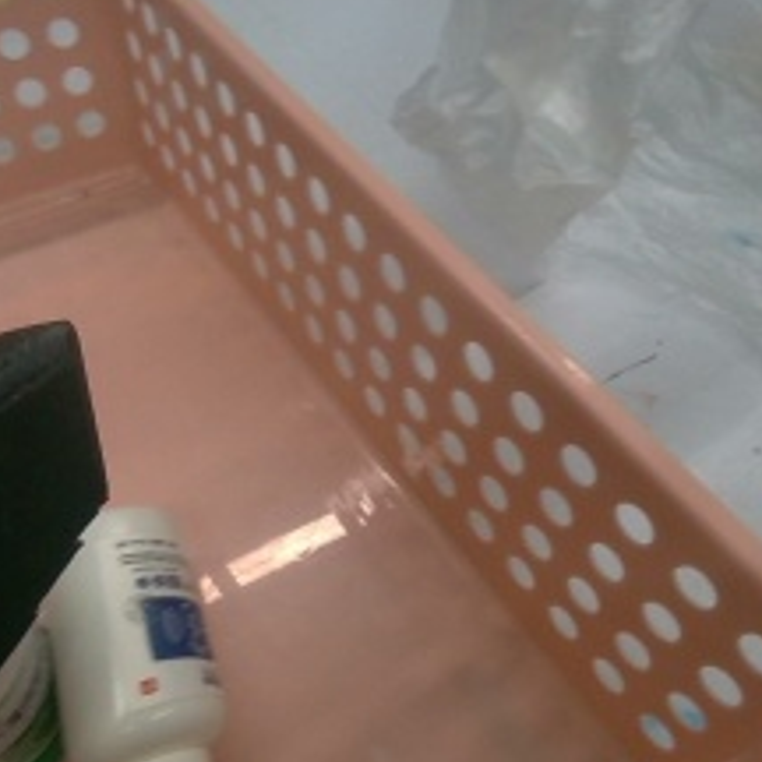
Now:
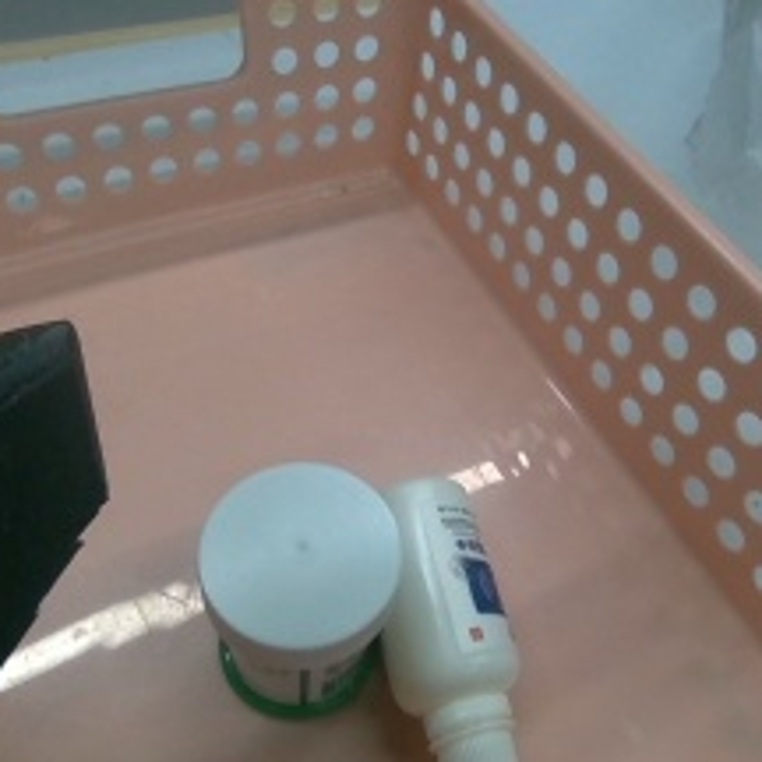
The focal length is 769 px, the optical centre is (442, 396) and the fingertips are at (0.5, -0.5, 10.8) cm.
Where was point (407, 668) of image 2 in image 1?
[76, 735]
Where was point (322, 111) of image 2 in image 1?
[31, 108]
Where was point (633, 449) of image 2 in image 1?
[387, 442]
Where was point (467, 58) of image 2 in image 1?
[159, 31]
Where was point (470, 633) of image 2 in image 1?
[141, 687]
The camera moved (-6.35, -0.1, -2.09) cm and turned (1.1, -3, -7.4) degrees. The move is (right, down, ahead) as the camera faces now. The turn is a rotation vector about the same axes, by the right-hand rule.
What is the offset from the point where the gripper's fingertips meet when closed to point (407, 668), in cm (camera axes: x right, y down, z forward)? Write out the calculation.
Same point in image 1: (76, 735)
Lens distortion: small
Corrected for the turn = (76, 735) rotated by (-1.1, 3, 7.4) degrees = (81, 697)
Parallax in x = 81 − 407 = -326 px
Pixels from centre = 81 − 442 = -361 px
Depth = (focal length × move right − pixels from centre × move ahead) / parallax = (769 × (-6.35) − (-361) × (-2.09)) / (-326) = (-4883.15 − 754.49) / (-326) = -5637.64 / (-326) = 17.3 cm
Right of the camera = (x − centre x) × depth / focal length = (407 − 442) × 17.3 / 769 = -0.8 cm
Down from the camera = (y − centre y) × depth / focal length = (668 − 396) × 17.3 / 769 = 6.1 cm
Offset = (right, down, depth) − fingertips = (-0.8, 6.1, 17.3) − (0.5, -0.5, 10.8) = (-1.3, 6.6, 6.5) cm
Would closing now pinch that exact spot? no
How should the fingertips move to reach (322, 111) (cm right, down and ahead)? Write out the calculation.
Same point in image 1: (31, 108)
Lens distortion: small
Corrected for the turn = (31, 108) rotated by (-1.1, 3, 7.4) degrees = (122, 85)
Parallax in x = 122 − 322 = -200 px
Pixels from centre = 122 − 442 = -320 px
Depth = (focal length × move right − pixels from centre × move ahead) / parallax = (769 × (-6.35) − (-320) × (-2.09)) / (-200) = (-4883.15 − 668.8) / (-200) = -5551.95 / (-200) = 27.8 cm
Right of the camera = (x − centre x) × depth / focal length = (322 − 442) × 27.8 / 769 = -4.3 cm
Down from the camera = (y − centre y) × depth / focal length = (111 − 396) × 27.8 / 769 = -10.3 cm
Offset = (right, down, depth) − fingertips = (-4.3, -10.3, 27.8) − (0.5, -0.5, 10.8) = (-4.8, -9.8, 17.0) cm
Would closing now pinch that exact spot? no
